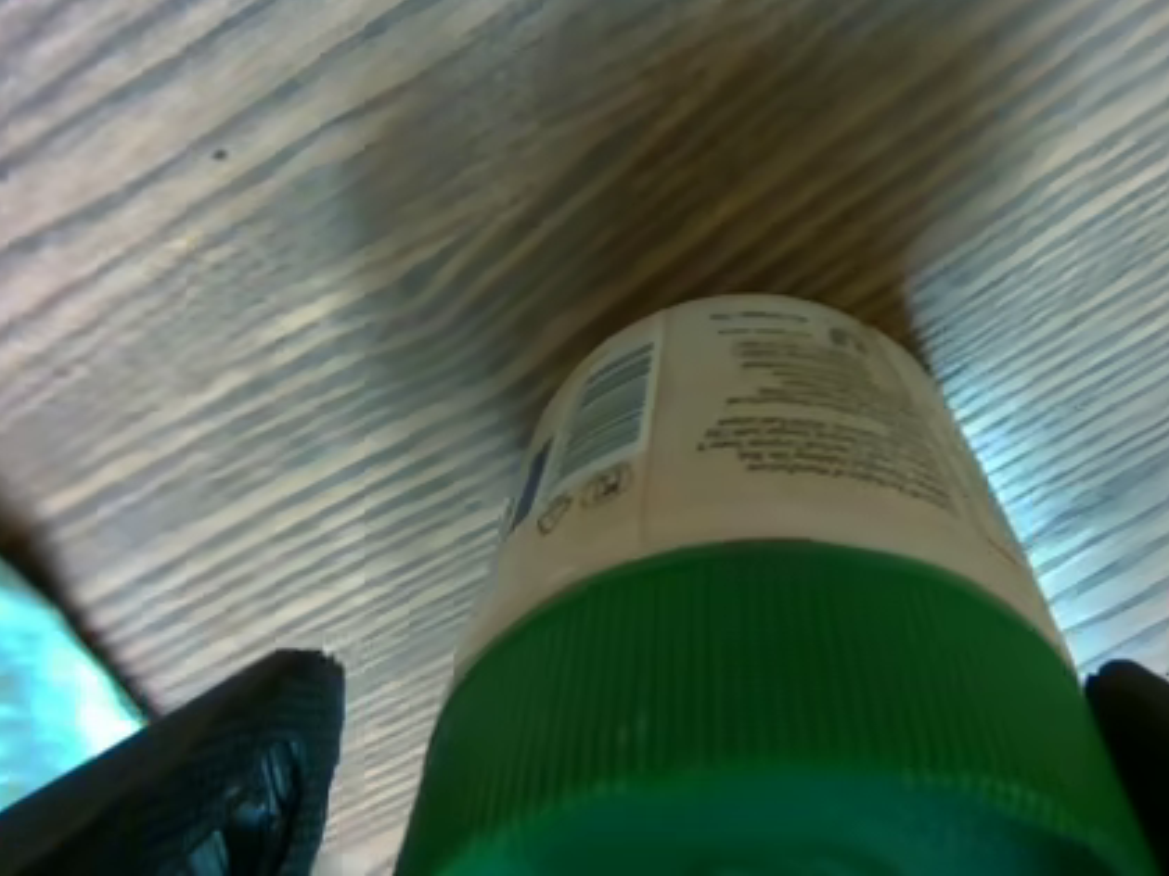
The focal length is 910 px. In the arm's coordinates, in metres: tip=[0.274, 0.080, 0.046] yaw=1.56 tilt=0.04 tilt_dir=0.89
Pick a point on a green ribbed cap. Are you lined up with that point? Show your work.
Green ribbed cap: pixel (772, 707)
Going straight down, the gripper lands at: (703, 439)
Gap right in the picture ≈ 0.004 m
Gap up in the picture ≈ 0.024 m, after correcting for the viewing angle (in raw pixels, the point is below the landing spot)
Picture right, in the arm's axes = (cos(yaw), sin(yaw)) = (cos(1.56), sin(1.56)) = (0.011, 1.000)
Picture up, in the arm's axes = (-sin(yaw), cos(yaw)) = (-1.000, 0.011)
Move = gap right × picture right + gap up × picture up = 0.004 × (0.011, 1.000) + 0.024 × (-1.000, 0.011) = (-0.024, 0.004) m
New position = tip + move = (0.274, 0.080) + (-0.024, 0.004) = (0.250, 0.084) m
Distance to move = √((-0.024)² + 0.004²) = 0.024 m
Lined up (within 0.02 m)? 0.024 ≥ 0.02, so no
